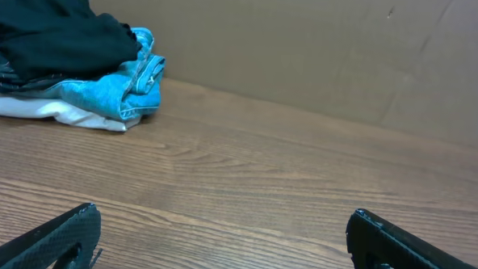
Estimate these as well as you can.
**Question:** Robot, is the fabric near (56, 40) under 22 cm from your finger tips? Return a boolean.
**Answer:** false

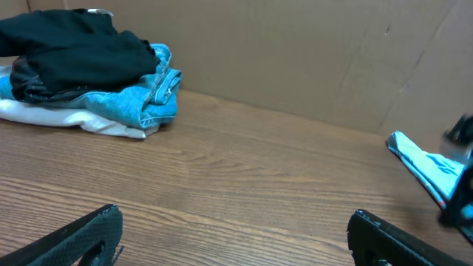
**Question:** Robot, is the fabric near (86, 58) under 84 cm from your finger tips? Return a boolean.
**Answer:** true

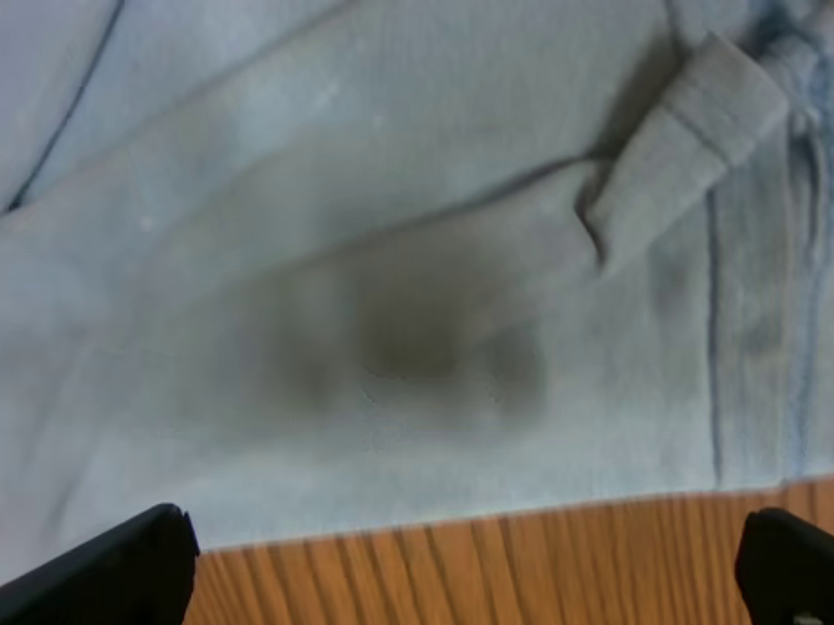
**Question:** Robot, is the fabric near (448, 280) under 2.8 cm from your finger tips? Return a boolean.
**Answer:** false

